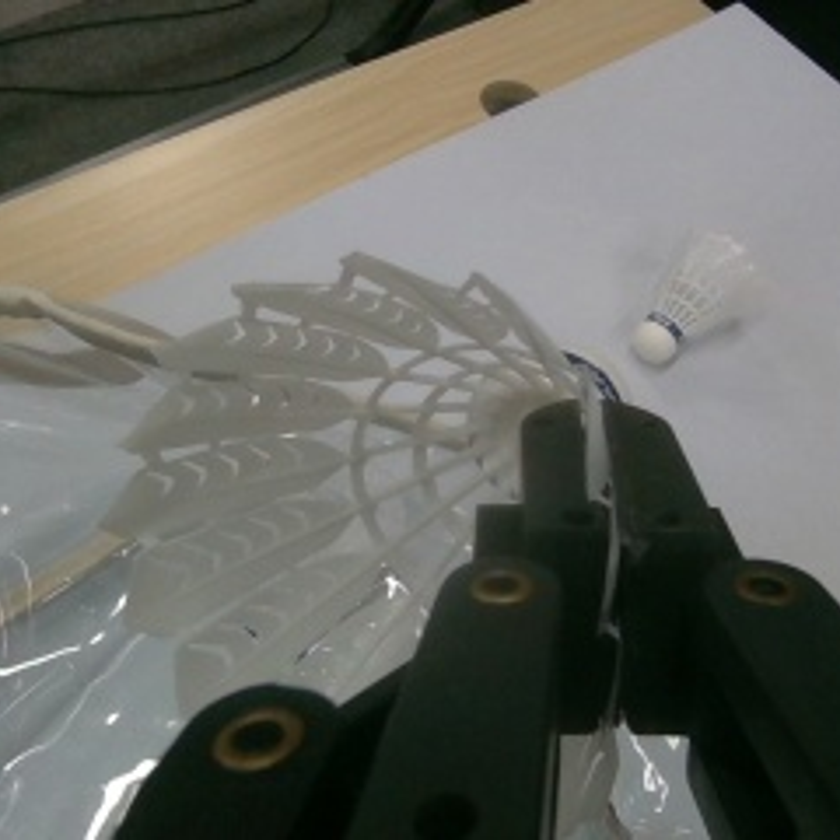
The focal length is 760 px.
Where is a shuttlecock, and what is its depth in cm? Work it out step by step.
Pixel: (712, 271)
Edges: (664, 362), (730, 239)
Span in the image = √((730 - 664)² + (362 - 239)²) = 140 px
Physical span ≈ 7.9 cm
Depth = focal length × physical span / span in the image = 760 × 7.9 / 140 = 42.9 cm
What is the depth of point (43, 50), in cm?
128.5
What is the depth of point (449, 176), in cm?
47.6
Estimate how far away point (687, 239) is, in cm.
44.4
